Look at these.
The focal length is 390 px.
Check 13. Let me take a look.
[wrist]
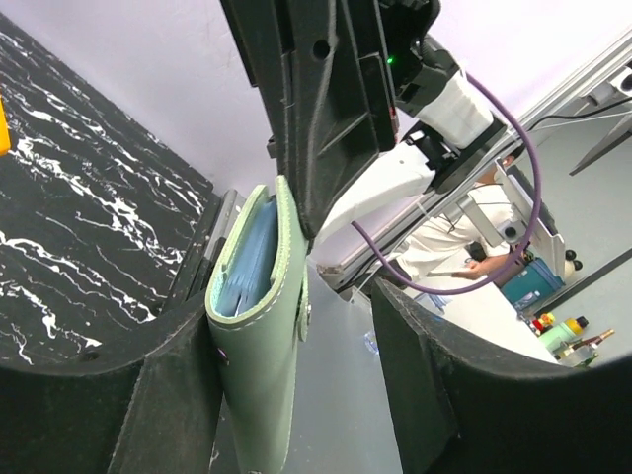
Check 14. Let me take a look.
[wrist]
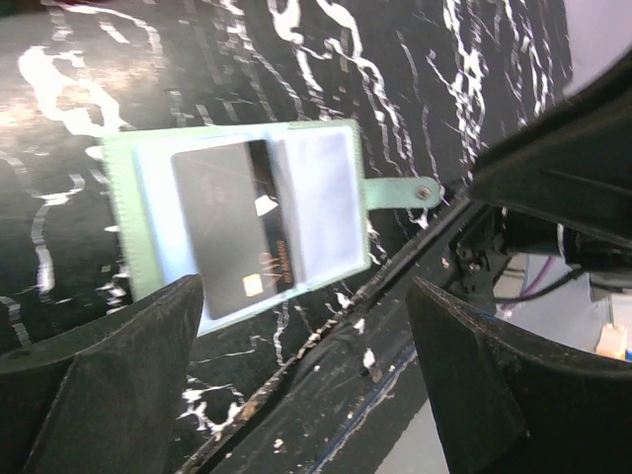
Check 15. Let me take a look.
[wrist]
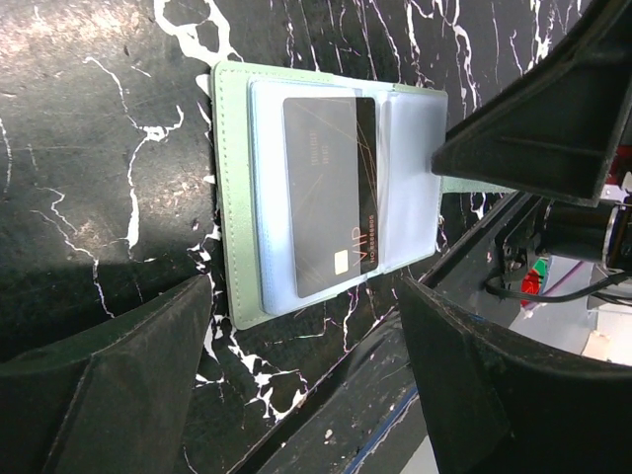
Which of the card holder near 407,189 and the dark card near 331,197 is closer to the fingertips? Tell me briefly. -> The nearer one: the dark card.
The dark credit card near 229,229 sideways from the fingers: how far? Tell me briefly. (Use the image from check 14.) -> Maybe 3.9 cm to the left.
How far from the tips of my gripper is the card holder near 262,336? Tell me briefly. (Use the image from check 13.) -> The fingertips are 4.1 cm from the card holder near 262,336.
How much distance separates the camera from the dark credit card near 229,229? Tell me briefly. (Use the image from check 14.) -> Roughly 20.0 cm from the viewpoint.
